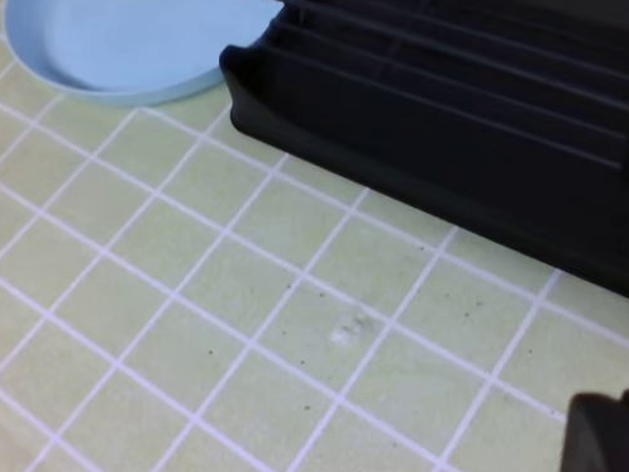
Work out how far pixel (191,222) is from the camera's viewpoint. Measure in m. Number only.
0.369
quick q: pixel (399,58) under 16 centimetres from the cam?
no
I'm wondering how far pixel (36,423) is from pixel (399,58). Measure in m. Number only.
0.240
